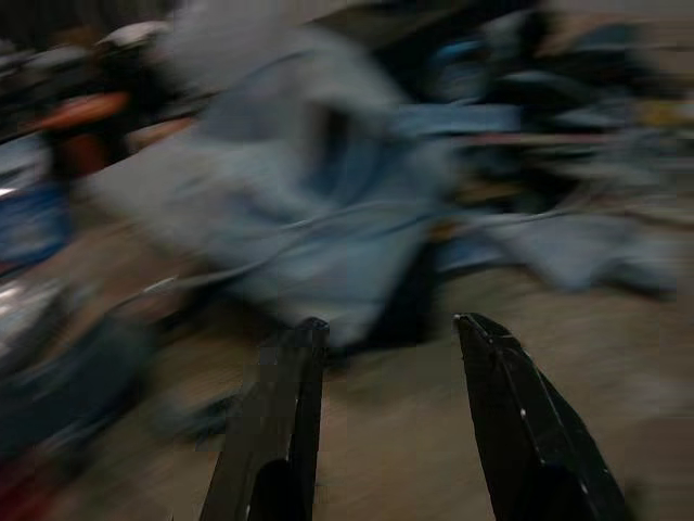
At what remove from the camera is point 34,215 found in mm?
393

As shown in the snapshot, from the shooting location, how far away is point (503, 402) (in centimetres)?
8.1

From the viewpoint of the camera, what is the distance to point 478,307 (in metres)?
0.263

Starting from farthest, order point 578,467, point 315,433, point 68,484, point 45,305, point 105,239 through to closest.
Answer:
point 105,239
point 45,305
point 68,484
point 315,433
point 578,467

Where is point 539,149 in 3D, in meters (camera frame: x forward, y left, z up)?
(0.342, -0.146, 0.085)

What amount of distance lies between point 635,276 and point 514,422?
0.224 m

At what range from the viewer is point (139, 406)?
0.240 m

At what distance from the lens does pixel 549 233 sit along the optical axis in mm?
271

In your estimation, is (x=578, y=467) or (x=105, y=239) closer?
(x=578, y=467)

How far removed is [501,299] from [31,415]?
0.257 meters

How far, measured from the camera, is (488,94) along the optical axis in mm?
362

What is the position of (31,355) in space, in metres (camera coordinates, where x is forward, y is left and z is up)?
(0.282, 0.202, -0.061)

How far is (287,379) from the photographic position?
0.267 ft

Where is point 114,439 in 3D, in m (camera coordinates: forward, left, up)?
(0.226, 0.120, -0.092)

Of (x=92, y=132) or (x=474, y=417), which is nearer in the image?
(x=474, y=417)

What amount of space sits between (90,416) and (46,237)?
0.759 ft

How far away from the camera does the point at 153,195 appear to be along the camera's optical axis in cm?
26.6

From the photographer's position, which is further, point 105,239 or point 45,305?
point 105,239

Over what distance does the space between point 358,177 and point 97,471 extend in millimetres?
206

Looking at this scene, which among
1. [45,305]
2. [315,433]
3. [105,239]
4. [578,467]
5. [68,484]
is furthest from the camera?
[105,239]

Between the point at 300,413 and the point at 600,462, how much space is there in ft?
0.153

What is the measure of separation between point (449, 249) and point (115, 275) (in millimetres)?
250

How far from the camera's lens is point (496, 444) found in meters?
0.084
